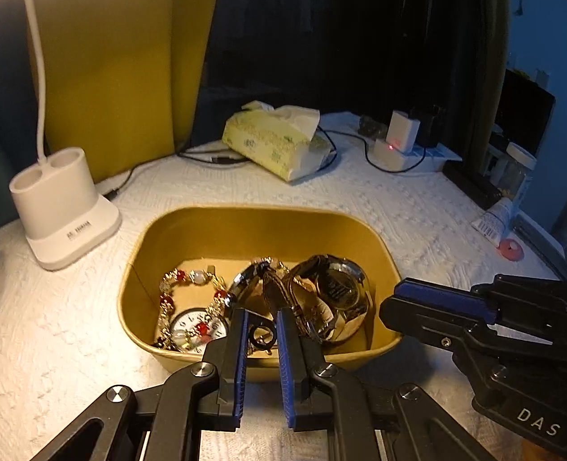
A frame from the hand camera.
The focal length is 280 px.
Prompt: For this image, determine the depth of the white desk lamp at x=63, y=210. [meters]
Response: 0.208 meters.

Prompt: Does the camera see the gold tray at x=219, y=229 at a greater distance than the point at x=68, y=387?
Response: Yes.

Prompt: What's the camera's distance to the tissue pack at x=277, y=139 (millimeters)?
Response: 309 millimeters.

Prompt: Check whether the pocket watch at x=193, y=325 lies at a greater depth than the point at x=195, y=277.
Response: No.

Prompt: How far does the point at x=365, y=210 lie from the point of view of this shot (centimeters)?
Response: 31.1 centimeters.

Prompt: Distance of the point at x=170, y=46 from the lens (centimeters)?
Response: 24.8 centimeters.

